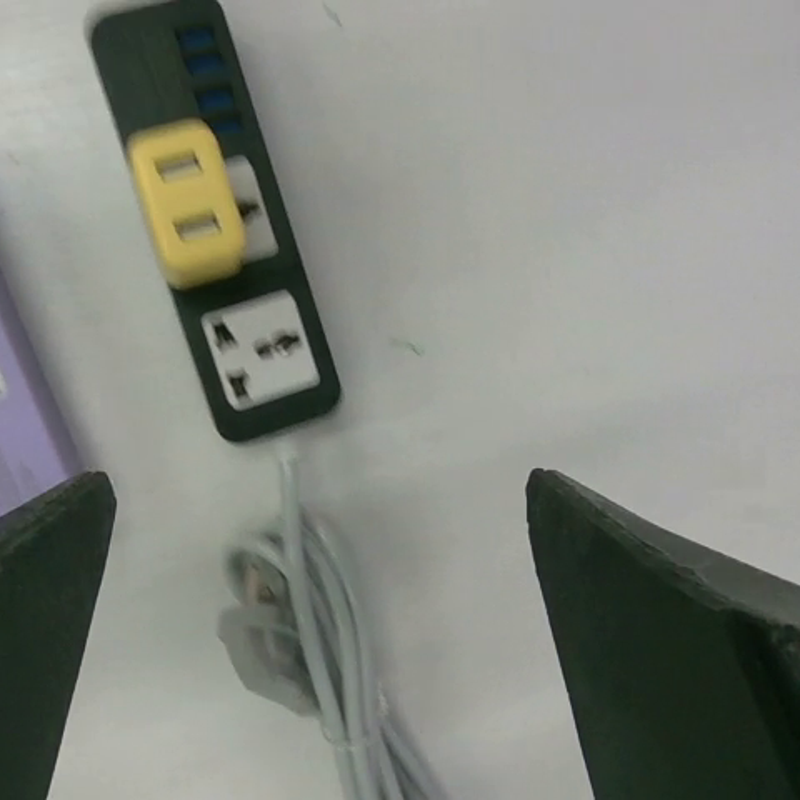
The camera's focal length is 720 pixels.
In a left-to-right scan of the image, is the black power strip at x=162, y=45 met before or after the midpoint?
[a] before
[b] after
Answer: a
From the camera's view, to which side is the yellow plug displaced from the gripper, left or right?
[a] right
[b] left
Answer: b
